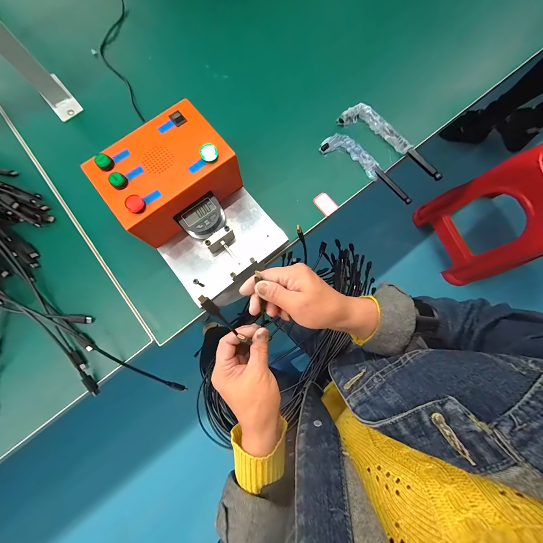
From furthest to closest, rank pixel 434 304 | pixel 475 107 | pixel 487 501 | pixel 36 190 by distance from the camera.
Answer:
pixel 475 107, pixel 36 190, pixel 434 304, pixel 487 501

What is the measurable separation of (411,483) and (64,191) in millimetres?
546

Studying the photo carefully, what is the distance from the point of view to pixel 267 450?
23.3cm

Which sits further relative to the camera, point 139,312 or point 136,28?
point 136,28

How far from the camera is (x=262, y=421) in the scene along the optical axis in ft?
0.770

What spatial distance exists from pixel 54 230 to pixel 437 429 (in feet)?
1.648

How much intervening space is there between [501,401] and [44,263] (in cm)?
52.3

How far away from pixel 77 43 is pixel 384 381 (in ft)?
2.416

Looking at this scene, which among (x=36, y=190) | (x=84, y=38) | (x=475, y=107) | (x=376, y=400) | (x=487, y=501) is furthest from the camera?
(x=475, y=107)

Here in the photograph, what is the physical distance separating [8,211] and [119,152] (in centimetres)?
21.7

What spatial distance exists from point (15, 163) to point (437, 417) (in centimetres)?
62.7

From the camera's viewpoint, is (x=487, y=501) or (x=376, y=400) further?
(x=376, y=400)

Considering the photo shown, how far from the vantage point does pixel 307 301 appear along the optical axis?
9.52 inches

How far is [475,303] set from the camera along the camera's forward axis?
280mm

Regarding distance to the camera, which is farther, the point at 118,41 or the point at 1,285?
the point at 118,41

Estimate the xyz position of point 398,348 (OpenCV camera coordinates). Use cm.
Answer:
(14.4, 8.8, 26.7)

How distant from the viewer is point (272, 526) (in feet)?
0.741

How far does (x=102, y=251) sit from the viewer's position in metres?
0.345

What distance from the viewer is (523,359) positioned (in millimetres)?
159

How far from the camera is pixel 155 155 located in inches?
10.81

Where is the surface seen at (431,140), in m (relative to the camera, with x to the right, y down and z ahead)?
(0.740, -0.607, 1.081)

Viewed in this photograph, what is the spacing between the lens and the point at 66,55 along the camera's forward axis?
434 millimetres

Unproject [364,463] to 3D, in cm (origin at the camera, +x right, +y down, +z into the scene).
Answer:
(7.7, 15.9, 19.3)
